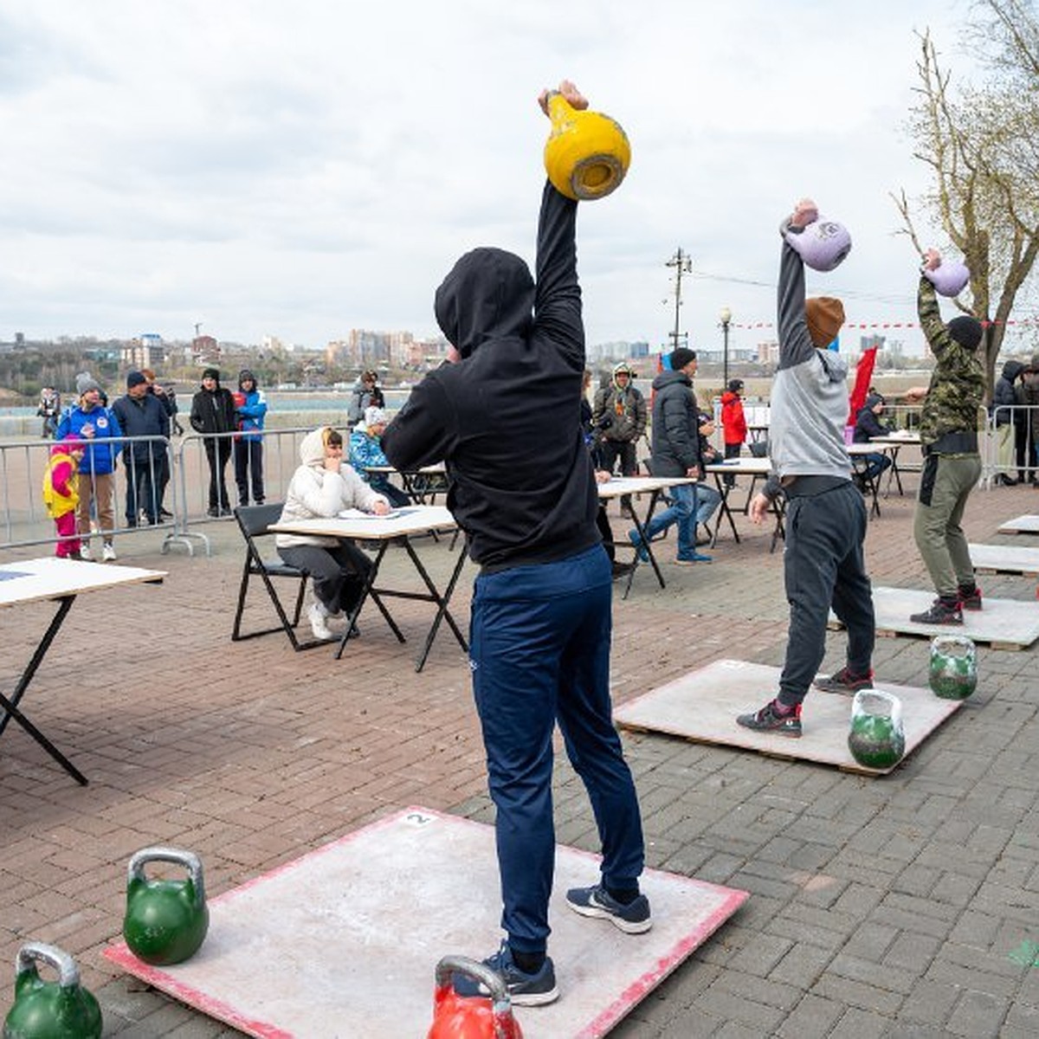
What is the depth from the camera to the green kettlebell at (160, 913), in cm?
329.7
